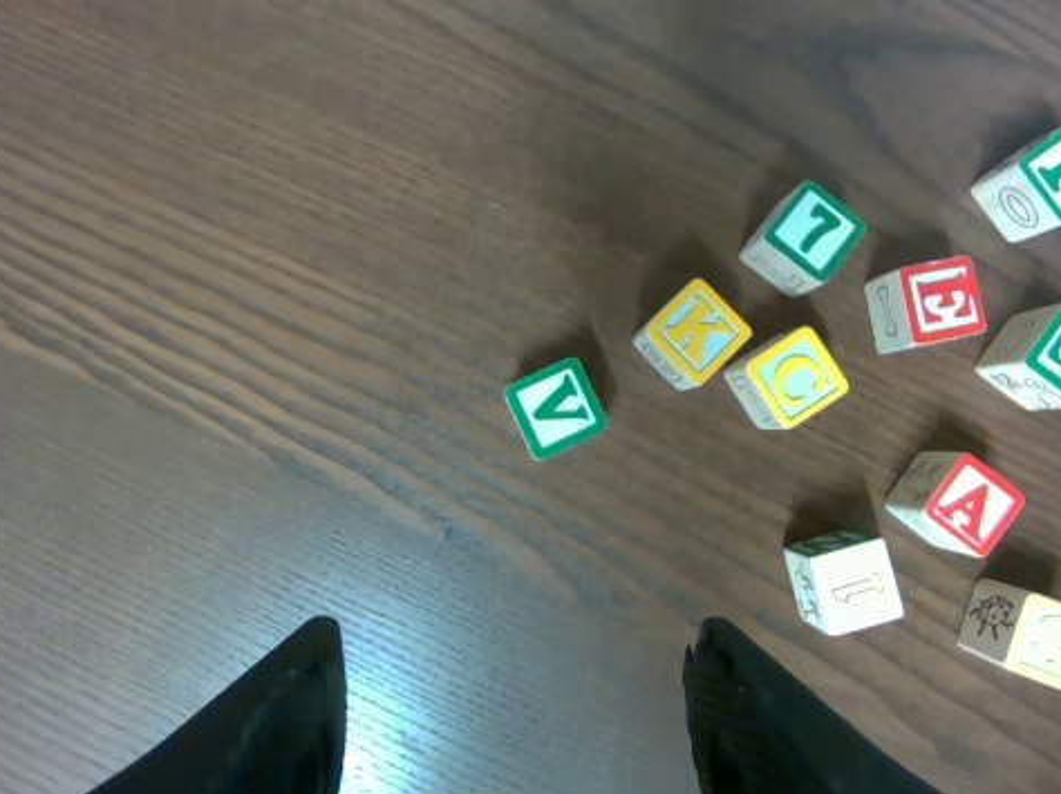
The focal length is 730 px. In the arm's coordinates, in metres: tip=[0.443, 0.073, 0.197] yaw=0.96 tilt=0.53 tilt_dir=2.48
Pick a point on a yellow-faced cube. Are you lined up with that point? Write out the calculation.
Yellow-faced cube: at (786, 381)
Spot straight below the gripper: (495, 525)
Offset right in the picture ≈ 0.107 m
Offset up in the picture ≈ 0.056 m
Picture right, in the arm's axes = (cos(yaw), sin(yaw)) = (cos(0.96), sin(0.96)) = (0.574, 0.819)
Picture up, in the arm's axes = (-sin(yaw), cos(yaw)) = (-0.819, 0.574)
Move = offset right · picture right + offset up · picture up = 0.107 · (0.574, 0.819) + 0.056 · (-0.819, 0.574) = (0.016, 0.120) m
Target = tip + move = (0.443, 0.073) + (0.016, 0.120) = (0.459, 0.193) m
Distance to move = √(0.016² + 0.120²) = 0.121 m
Lined up (within 0.02 m)? 0.121 ≥ 0.02, so no
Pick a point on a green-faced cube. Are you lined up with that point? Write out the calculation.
Green-faced cube: at (1050, 358)
Spot straight below the gripper: (495, 525)
Offset right in the picture ≈ 0.208 m
Offset up in the picture ≈ 0.065 m
Picture right, in the arm's axes = (cos(yaw), sin(yaw)) = (cos(0.96), sin(0.96)) = (0.574, 0.819)
Picture up, in the arm's axes = (-sin(yaw), cos(yaw)) = (-0.819, 0.574)
Move = offset right · picture right + offset up · picture up = 0.208 · (0.574, 0.819) + 0.065 · (-0.819, 0.574) = (0.066, 0.208) m
Target = tip + move = (0.443, 0.073) + (0.066, 0.208) = (0.509, 0.281) m
Distance to move = √(0.066² + 0.208²) = 0.218 m
Lined up (within 0.02 m)? 0.218 ≥ 0.02, so no
